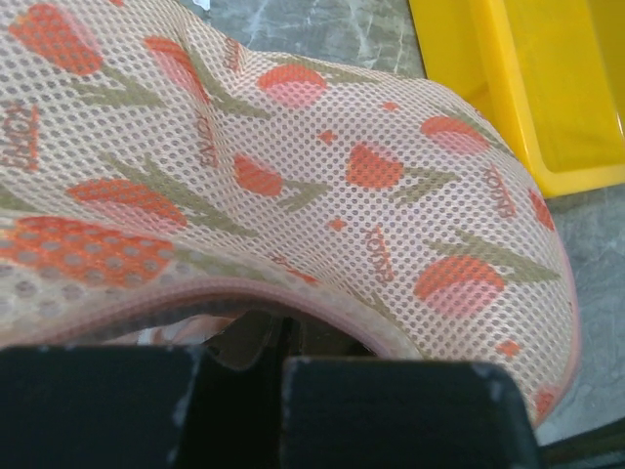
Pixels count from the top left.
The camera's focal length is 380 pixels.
Question: what's the real distance the spot at (322, 178) to the spot at (20, 108)
A rough figure will do.
Answer: ~10 centimeters.

Question: Please compute the straight-line distance between the spot at (368, 42) and the spot at (565, 123). A rough figure will do.
Answer: ~19 centimeters.

Question: i need the depth for the spot at (368, 42)
A rough figure will do.
Answer: ~23 centimeters.

Question: Can you tell how far the spot at (322, 178) is from the camera? A rough figure will do.
Answer: ~15 centimeters.

Question: What's the length of the vector from the spot at (388, 265) to the spot at (15, 139)? A rough figure will do.
Answer: ~12 centimeters.

Question: Is the spot at (388, 265) located more distant from the camera compared to the spot at (15, 139)? Write 1 for yes and 0 for no.
Answer: 1

Question: Give me the range from the camera to the spot at (565, 123). A rough figure will do.
Answer: ~30 centimeters.

Question: what depth is the spot at (334, 145) at
A rough figure will do.
Answer: ~15 centimeters.

